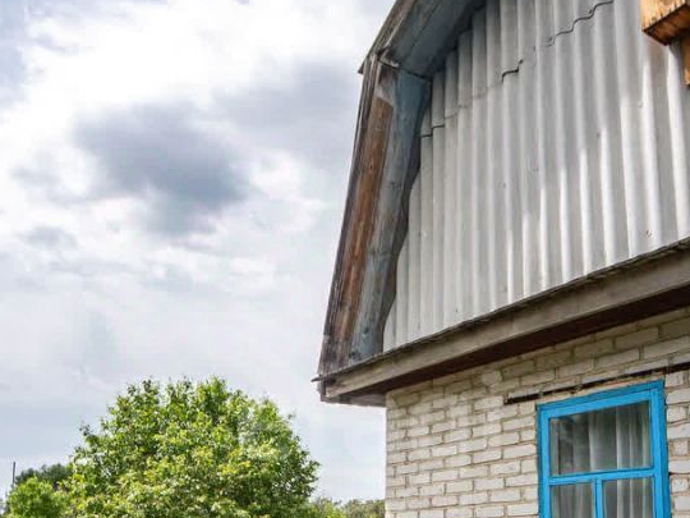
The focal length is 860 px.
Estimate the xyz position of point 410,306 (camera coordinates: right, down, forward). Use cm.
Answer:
(53, 38, 683)

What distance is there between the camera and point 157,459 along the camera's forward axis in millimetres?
16401

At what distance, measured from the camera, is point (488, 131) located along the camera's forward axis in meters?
6.24

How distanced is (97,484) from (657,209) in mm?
15497

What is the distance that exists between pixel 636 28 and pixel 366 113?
2461 mm

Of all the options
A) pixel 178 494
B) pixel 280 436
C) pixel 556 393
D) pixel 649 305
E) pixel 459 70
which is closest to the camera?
pixel 649 305

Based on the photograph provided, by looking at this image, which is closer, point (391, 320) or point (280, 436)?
point (391, 320)

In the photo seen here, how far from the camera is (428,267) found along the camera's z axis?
6.67m

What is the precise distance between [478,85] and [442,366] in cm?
214

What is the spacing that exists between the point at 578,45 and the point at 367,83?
6.37ft

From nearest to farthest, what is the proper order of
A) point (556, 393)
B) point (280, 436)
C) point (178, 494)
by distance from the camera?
1. point (556, 393)
2. point (178, 494)
3. point (280, 436)

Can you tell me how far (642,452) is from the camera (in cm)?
465

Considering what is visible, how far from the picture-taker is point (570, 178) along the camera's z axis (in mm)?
5308

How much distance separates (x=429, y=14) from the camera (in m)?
6.66

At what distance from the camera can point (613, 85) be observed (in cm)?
510

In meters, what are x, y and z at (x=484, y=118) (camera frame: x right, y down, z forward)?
(1.04, -1.03, 6.33)

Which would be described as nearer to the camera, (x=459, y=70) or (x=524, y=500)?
(x=524, y=500)

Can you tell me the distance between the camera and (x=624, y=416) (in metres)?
4.83

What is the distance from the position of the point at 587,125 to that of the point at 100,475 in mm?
15125

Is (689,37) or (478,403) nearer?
(689,37)

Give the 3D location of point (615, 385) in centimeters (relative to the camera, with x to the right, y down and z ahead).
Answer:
(157, 73, 488)

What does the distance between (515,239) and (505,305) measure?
0.49 m

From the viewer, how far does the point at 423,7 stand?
6.56 metres
